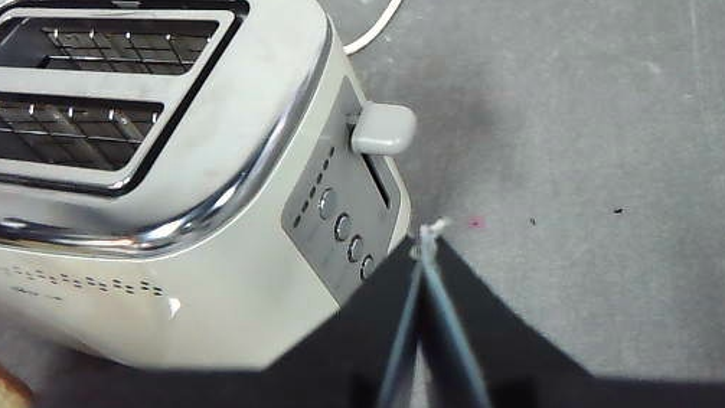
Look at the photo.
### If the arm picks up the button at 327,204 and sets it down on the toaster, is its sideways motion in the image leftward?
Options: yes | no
yes

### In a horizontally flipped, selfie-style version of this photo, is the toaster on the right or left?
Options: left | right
right

